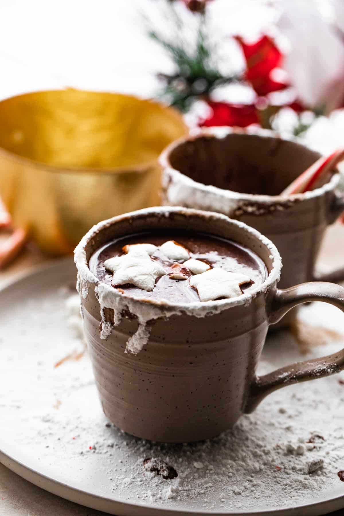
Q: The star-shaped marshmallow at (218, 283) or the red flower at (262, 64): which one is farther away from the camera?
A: red flower
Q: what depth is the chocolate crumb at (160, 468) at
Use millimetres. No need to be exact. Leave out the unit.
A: 401
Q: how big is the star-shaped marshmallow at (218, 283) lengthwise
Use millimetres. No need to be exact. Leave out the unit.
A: 26
